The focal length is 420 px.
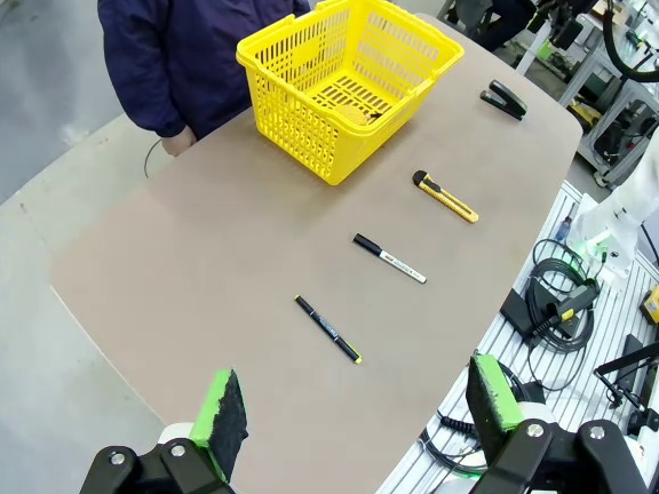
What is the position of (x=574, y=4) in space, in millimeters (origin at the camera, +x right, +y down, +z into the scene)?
(402, -396, 508)

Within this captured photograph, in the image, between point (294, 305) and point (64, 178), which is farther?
point (64, 178)

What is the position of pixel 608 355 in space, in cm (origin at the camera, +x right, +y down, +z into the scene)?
(68.4, 26.7, 83.4)

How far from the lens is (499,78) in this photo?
991mm

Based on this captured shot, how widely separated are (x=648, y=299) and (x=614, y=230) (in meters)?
0.239

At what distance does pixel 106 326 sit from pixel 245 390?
22.4cm

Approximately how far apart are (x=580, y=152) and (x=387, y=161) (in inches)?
83.21

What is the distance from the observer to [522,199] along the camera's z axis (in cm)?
79.8

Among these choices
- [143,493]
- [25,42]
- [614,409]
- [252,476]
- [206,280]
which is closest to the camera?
[143,493]

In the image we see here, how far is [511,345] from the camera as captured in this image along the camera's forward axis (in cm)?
80.1

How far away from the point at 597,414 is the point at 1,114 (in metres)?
2.833

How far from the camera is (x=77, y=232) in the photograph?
4.965 ft

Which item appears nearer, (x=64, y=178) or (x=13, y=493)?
(x=13, y=493)

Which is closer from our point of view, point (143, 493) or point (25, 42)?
point (143, 493)

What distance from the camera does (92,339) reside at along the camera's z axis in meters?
0.524

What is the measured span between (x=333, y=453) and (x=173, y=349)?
10.41 inches

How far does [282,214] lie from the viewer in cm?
67.3

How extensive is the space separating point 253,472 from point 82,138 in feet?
6.039

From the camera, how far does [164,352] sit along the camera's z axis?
53.9cm

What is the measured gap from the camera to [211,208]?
654 millimetres

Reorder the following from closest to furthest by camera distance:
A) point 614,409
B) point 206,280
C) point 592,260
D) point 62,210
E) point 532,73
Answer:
point 206,280 < point 614,409 < point 592,260 < point 62,210 < point 532,73

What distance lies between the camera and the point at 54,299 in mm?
1368

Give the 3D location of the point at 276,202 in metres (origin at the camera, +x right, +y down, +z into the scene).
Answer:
(-0.088, -0.073, 0.681)
